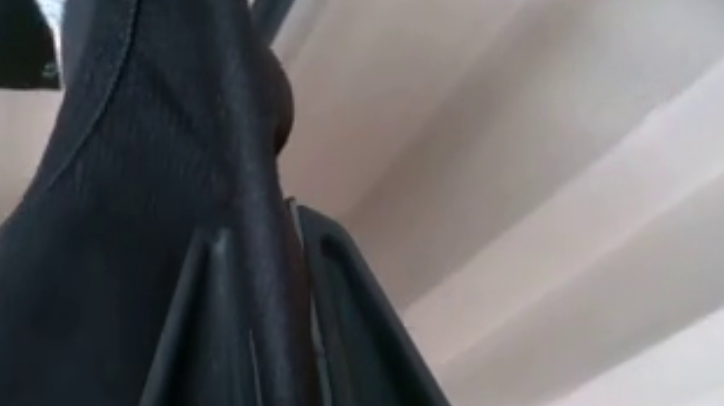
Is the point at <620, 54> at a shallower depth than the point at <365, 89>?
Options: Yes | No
Yes
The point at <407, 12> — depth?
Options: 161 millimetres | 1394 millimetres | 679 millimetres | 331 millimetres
679 millimetres
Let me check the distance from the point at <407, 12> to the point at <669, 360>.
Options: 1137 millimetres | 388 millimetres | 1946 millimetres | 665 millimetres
388 millimetres
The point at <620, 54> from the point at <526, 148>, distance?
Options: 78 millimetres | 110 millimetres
110 millimetres
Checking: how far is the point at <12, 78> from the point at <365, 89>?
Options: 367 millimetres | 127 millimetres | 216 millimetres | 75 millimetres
367 millimetres
